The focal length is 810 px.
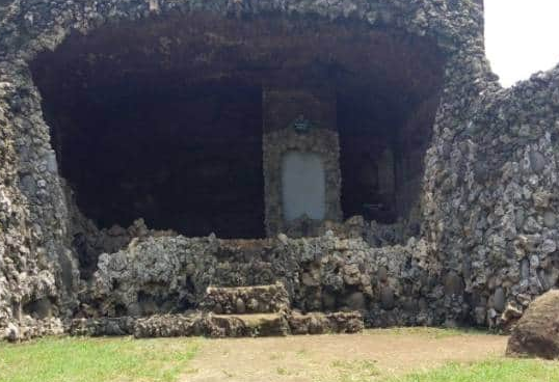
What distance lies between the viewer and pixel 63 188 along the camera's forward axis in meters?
16.2

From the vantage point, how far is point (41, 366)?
974cm

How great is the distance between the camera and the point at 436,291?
14.8 metres

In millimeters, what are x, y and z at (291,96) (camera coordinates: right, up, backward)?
(292, 2316, -19757)

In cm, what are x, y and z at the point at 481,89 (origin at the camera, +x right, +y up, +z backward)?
(380, 191, -1523)

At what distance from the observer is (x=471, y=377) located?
7935mm

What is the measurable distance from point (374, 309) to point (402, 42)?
571 cm

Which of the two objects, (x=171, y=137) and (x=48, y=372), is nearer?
(x=48, y=372)

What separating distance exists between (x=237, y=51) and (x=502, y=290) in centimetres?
807

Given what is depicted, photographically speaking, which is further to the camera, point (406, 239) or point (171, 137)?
point (171, 137)

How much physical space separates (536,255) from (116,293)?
7.30 m

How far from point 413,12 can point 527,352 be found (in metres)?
8.73

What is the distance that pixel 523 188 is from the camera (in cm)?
1365

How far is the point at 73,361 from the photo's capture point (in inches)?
395

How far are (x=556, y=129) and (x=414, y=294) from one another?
3868 mm

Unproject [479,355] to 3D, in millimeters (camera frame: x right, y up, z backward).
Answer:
(2483, -2044, -9993)

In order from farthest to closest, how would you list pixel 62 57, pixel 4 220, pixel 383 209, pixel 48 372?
pixel 383 209 > pixel 62 57 > pixel 4 220 > pixel 48 372

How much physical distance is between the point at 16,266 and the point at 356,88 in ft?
31.3

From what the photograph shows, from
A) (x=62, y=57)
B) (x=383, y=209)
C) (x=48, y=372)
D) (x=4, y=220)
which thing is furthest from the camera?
(x=383, y=209)

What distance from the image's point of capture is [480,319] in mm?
13803

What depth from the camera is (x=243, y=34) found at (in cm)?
1728

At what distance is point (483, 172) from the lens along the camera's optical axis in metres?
14.3

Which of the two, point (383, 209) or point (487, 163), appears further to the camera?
point (383, 209)
